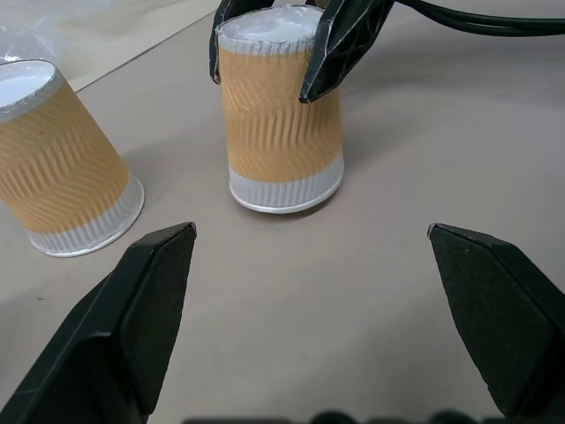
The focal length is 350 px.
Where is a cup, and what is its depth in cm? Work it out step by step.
Position in the image: (285, 156)
Edges: (224, 115), (338, 104)
Apparent size = √((338 - 224)² + (115 - 104)²) = 115 px
True size ≈ 5.7 cm
Depth = focal length × true size / apparent size = 350 × 5.7 / 115 = 17.3 cm
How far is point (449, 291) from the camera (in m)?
0.091
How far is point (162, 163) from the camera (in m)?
0.238
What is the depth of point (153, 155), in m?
0.245
